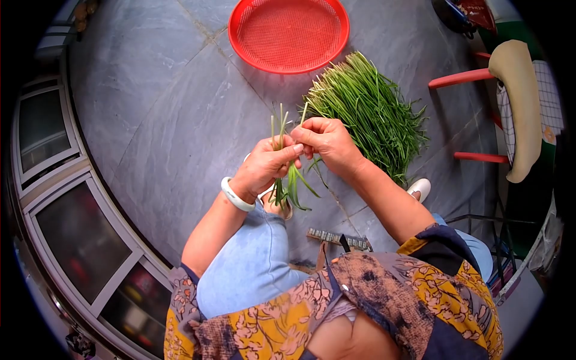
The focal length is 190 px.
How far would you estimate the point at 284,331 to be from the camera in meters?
0.139

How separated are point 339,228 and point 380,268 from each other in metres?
0.469

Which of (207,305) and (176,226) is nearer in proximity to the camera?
(207,305)

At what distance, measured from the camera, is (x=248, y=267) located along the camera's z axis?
0.668 ft

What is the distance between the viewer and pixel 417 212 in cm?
25.1

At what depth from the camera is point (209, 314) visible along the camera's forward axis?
0.507 ft

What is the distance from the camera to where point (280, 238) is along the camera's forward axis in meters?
0.301

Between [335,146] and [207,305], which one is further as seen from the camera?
[335,146]

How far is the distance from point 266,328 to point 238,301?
44 mm

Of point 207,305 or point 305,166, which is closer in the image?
point 207,305

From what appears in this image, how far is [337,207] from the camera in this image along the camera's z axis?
632 mm

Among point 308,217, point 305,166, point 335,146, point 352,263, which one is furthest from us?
point 308,217

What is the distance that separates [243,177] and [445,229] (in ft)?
1.121

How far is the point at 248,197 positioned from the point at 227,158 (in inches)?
12.33

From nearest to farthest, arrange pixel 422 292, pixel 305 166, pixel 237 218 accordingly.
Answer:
pixel 422 292 → pixel 237 218 → pixel 305 166

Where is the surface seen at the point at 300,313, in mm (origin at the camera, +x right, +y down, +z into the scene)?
(15, 150, 159)

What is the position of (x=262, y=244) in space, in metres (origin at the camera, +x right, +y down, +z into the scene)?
(-0.035, 0.101, 0.258)

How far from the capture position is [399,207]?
0.260 meters

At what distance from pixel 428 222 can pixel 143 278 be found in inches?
43.14

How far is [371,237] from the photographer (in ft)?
2.212

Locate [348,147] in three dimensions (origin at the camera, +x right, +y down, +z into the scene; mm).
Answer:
(96, -44, 273)

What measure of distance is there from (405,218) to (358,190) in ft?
0.325

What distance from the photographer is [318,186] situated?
23.96 inches
